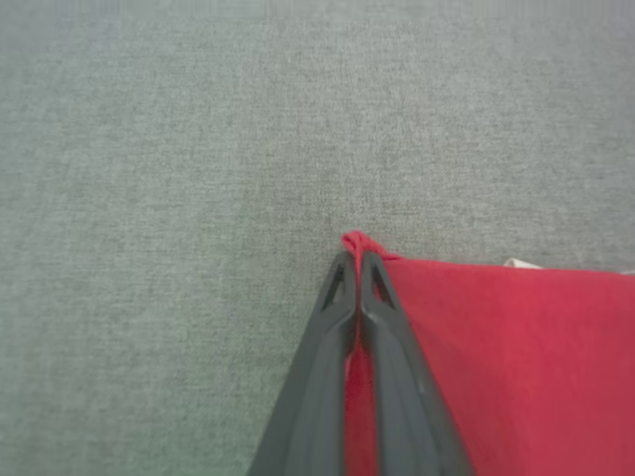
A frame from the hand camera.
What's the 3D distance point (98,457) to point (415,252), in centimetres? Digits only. 10.9
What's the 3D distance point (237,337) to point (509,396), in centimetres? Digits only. 8.1
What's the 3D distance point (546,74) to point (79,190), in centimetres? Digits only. 18.5
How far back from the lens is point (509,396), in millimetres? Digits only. 85
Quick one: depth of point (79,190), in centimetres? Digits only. 11.6
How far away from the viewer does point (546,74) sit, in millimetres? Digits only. 126
